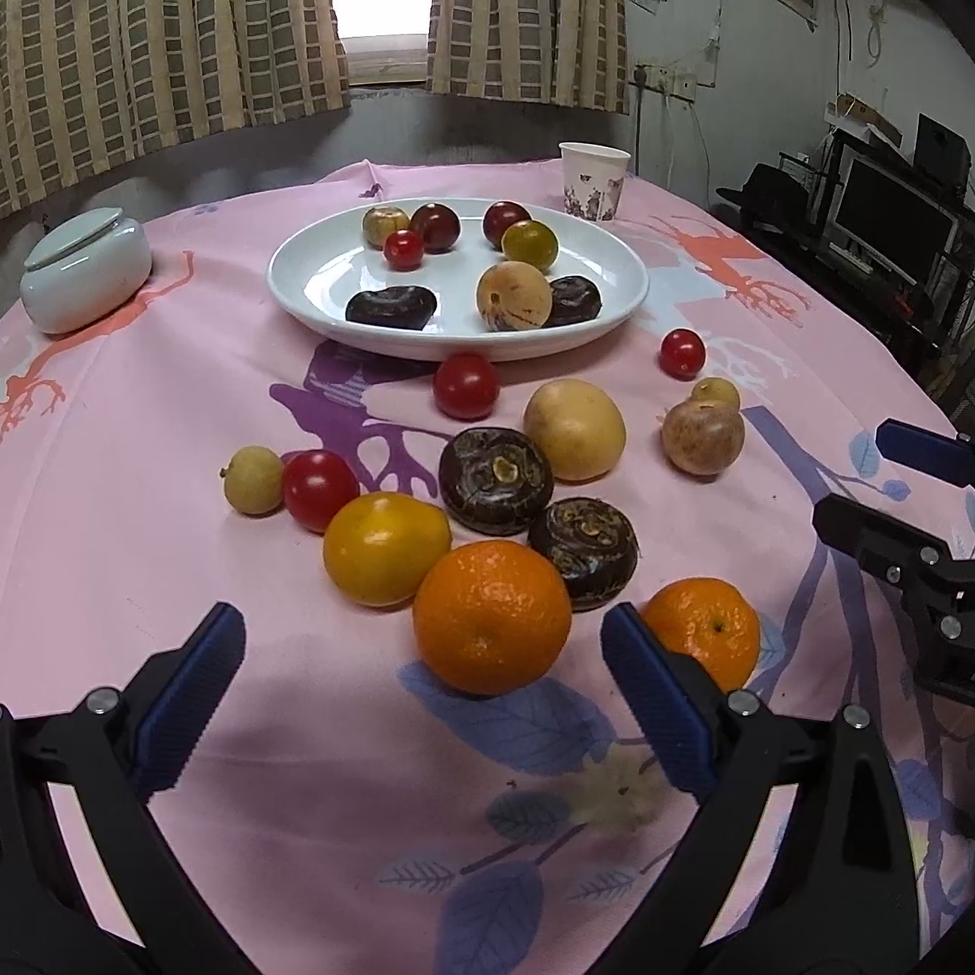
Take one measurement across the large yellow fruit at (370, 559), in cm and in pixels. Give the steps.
True size ≈ 3.7 cm
Edges: (344, 593), (417, 500)
Size in the image = sqrt((417 - 344)^2 + (593 - 500)^2) = 118 px
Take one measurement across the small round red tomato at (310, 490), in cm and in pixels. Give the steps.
True size ≈ 2.8 cm
Edges: (290, 513), (341, 458)
Size in the image = sqrt((341 - 290)^2 + (513 - 458)^2) = 75 px
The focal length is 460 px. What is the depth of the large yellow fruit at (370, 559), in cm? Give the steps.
Depth = focal length * true size / size in the image = 460 * 3.7 / 118 = 14.4 cm
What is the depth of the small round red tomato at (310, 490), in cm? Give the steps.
Depth = focal length * true size / size in the image = 460 * 2.8 / 75 = 17.2 cm
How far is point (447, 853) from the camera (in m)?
0.101
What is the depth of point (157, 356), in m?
0.257
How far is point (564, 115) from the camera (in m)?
0.817
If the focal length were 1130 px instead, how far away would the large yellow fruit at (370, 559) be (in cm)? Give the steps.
Depth = focal length * true size / size in the image = 1130 * 3.7 / 118 = 35.4 cm
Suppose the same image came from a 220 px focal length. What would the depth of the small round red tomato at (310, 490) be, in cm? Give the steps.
Depth = focal length * true size / size in the image = 220 * 2.8 / 75 = 8.2 cm
